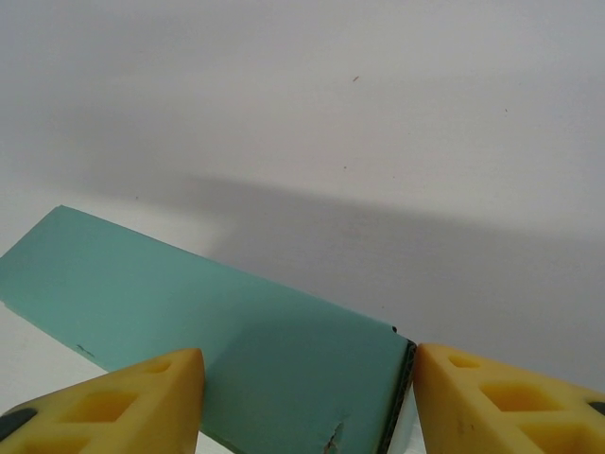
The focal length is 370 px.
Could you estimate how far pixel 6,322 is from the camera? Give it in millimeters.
272 mm
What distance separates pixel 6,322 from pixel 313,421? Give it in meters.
0.293 m
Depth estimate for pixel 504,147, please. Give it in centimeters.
20.3 cm
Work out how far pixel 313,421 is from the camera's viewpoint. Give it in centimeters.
8.5 cm
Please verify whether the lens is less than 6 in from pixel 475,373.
Yes
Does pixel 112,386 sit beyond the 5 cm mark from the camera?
Yes
